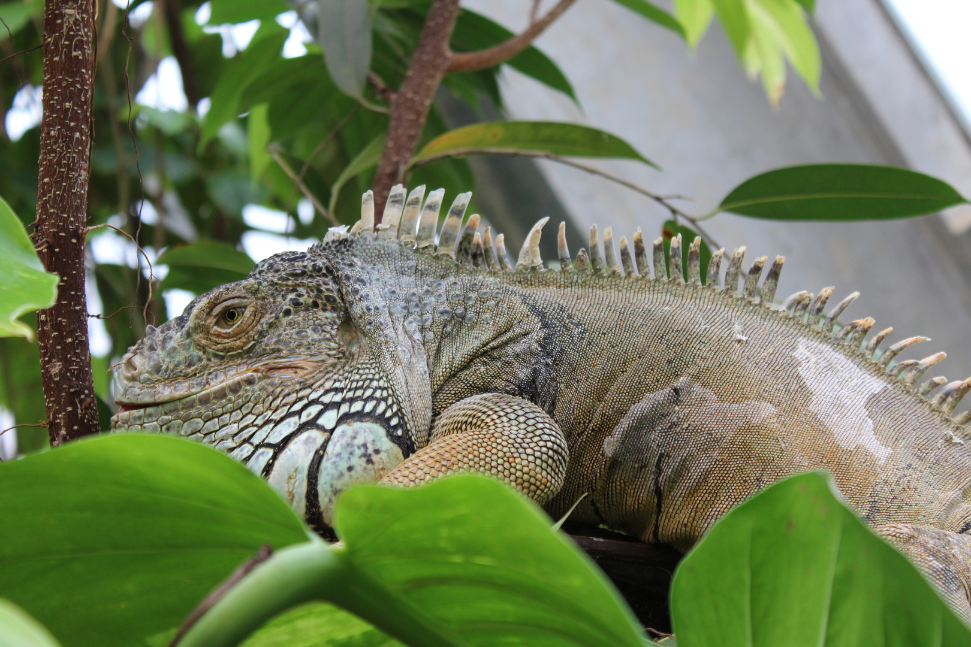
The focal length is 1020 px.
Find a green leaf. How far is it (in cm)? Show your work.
Location: (527, 141)
Edge pixels: (428, 142), (656, 166)
Size in the image = sqrt((656 - 428)**2 + (166 - 142)**2) = 229 px
Actual size ~ 8.0 cm
Distance = focal length * actual size / size in the image = 1020 * 8.0 / 229 = 35.6 cm
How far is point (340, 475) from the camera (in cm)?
26.9
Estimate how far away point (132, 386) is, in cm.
28.2
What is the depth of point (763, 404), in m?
0.28
